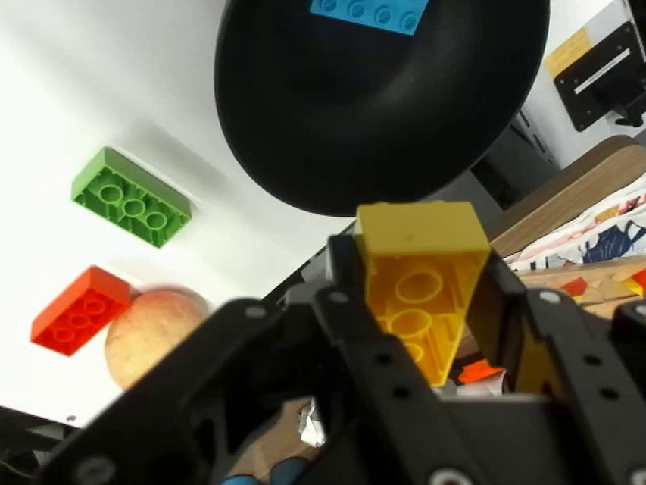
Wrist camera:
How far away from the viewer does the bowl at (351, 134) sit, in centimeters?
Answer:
34.6
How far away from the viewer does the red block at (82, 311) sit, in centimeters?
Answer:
37.0
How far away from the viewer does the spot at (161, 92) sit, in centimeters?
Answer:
31.0
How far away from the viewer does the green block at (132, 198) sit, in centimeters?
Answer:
32.2
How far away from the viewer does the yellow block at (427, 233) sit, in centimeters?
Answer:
15.1
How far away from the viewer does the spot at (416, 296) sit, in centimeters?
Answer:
15.4
